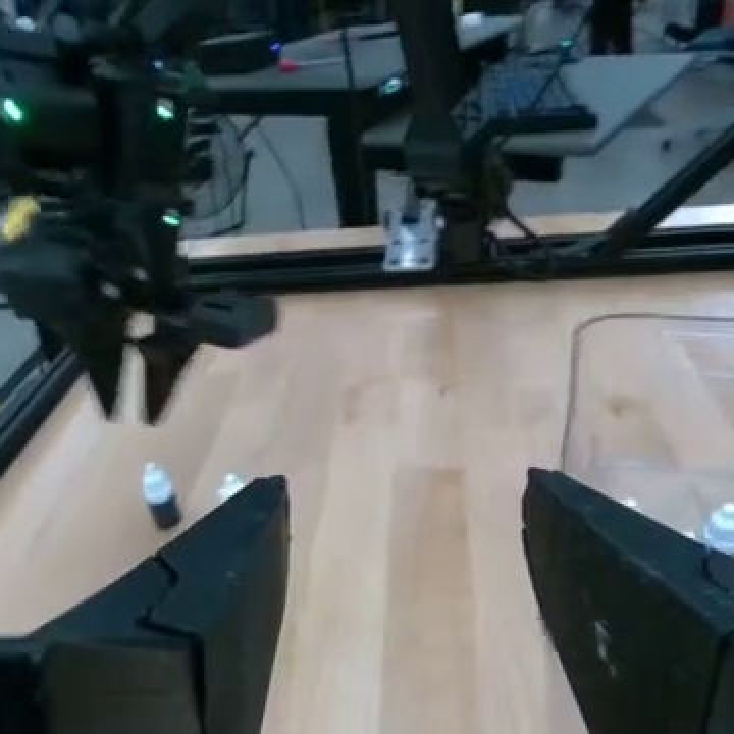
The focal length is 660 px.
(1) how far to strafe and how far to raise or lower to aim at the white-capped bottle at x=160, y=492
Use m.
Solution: 0.126 left, 0.160 down
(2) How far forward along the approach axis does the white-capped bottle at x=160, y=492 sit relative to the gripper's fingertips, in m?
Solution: 0.274
